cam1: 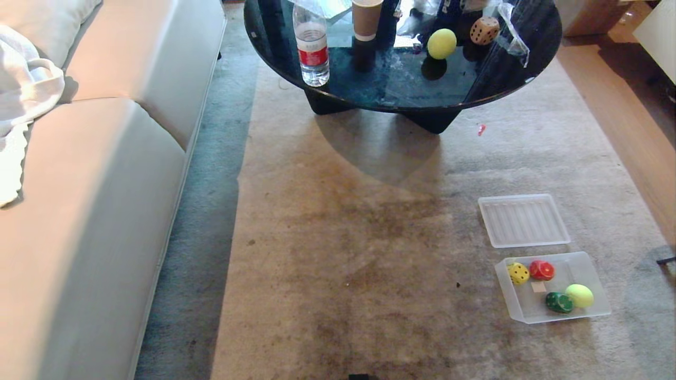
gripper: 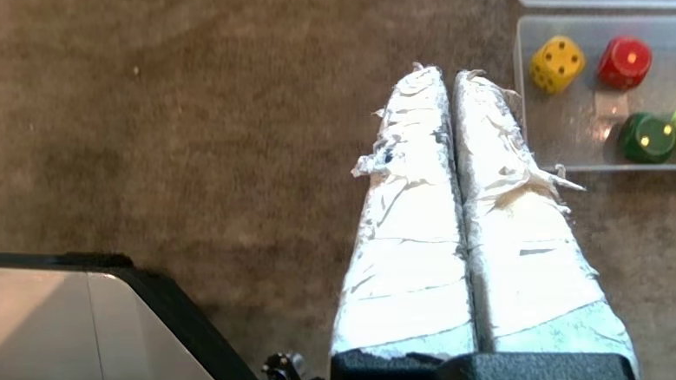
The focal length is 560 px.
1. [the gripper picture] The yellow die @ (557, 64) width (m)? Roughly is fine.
~0.07 m.
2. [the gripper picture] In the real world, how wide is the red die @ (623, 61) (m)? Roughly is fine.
~0.06 m.
